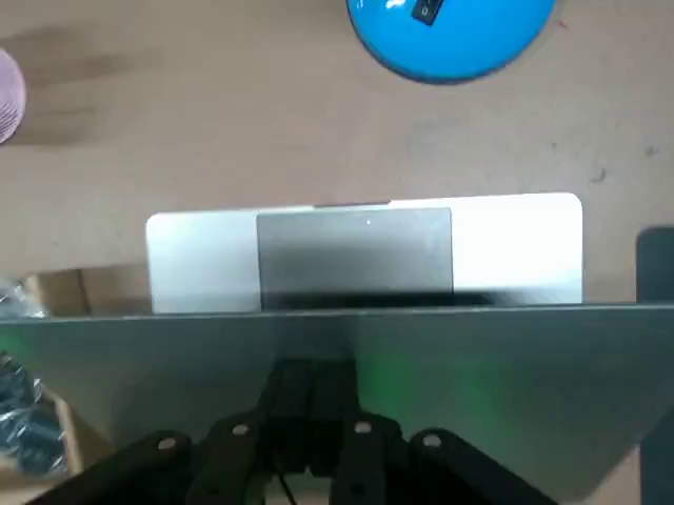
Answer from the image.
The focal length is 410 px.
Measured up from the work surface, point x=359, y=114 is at 0.000 metres.
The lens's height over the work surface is 0.292 metres.
